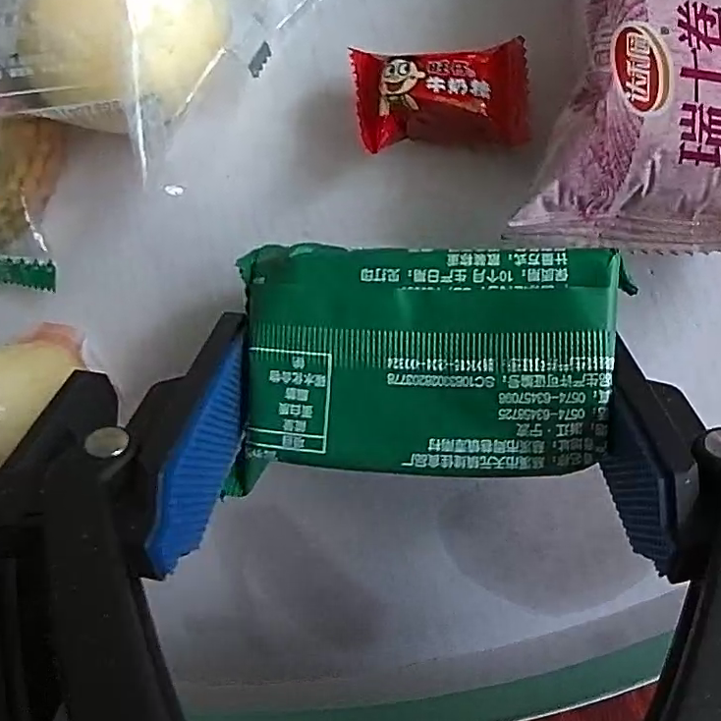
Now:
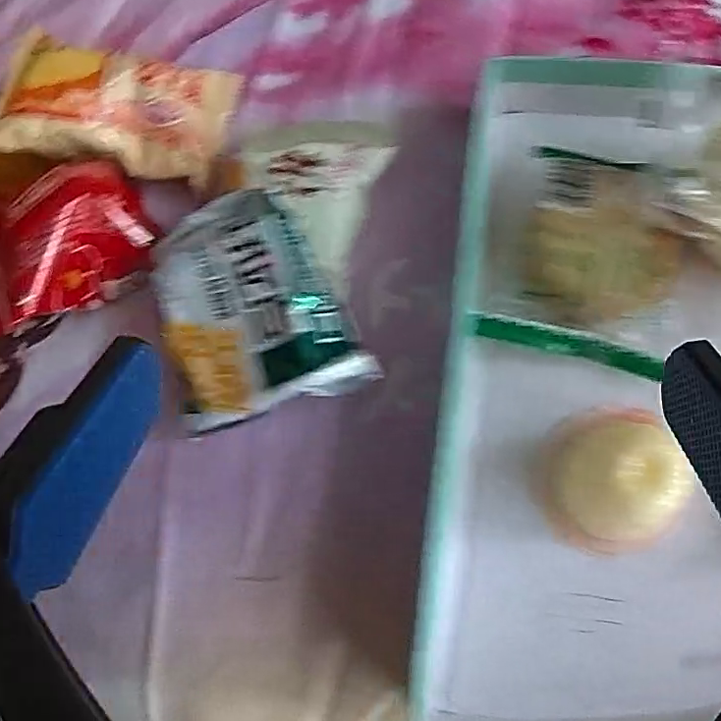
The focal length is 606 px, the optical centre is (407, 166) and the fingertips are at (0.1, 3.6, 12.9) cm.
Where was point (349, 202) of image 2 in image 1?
out of view
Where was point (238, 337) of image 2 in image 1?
out of view
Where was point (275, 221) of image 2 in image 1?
out of view
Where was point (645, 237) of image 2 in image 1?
[1, 135]
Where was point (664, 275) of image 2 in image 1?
[18, 171]
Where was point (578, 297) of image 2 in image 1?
out of view
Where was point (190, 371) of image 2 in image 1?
out of view
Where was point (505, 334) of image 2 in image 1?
out of view
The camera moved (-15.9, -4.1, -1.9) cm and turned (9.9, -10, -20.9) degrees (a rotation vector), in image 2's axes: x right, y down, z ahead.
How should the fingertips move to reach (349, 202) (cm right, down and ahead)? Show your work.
In image 1: out of view, so can't triangulate
Depth ≈ 21.1 cm
Right of the camera = (x - centre x) * depth / focal length = (349 - 407) * 21.1 / 606 = -2.0 cm
Down from the camera = (y - centre y) * depth / focal length = (202 - 166) * 21.1 / 606 = 1.3 cm
Offset = (right, down, depth) - fingertips = (-2.0, 1.3, 21.1) - (0.1, 3.6, 12.9) = (-2.1, -2.3, 8.2) cm
Between the fingers? no
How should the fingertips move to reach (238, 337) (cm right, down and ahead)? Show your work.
In image 1: out of view, so can't triangulate
Depth ≈ 16.9 cm
Right of the camera ≈ -5.0 cm
Down from the camera ≈ 5.0 cm
Offset = (right, down, depth) - fingertips = (-5.0, 5.0, 16.9) - (0.1, 3.6, 12.9) = (-5.1, 1.4, 4.0) cm
Between the fingers? no
